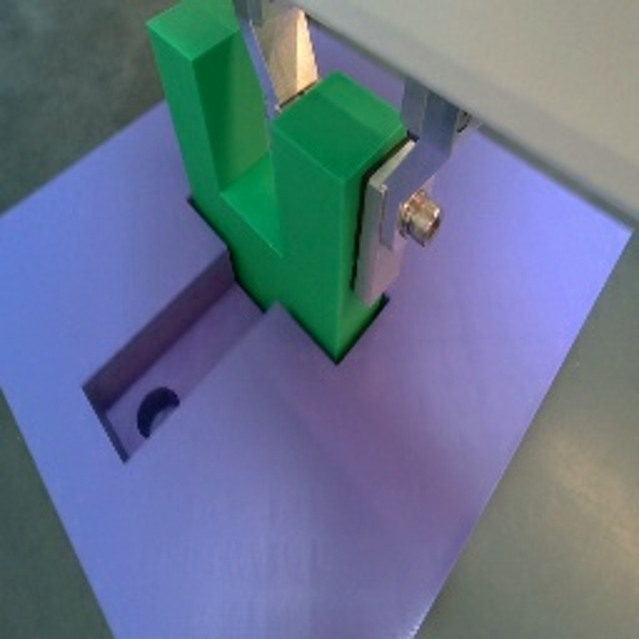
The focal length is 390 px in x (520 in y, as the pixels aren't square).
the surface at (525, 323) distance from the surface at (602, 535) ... 84 mm.
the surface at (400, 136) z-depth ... 116 mm.
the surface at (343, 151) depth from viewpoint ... 111 mm.
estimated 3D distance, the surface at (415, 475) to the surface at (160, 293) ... 120 mm.
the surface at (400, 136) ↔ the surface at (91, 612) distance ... 190 mm.
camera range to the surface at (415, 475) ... 135 mm.
